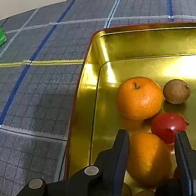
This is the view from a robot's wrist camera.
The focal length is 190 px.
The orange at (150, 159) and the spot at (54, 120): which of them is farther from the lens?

the spot at (54, 120)

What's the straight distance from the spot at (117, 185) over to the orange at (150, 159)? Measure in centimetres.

5.0 cm

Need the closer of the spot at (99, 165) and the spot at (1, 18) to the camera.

the spot at (99, 165)

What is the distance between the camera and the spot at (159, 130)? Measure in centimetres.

14.0 cm

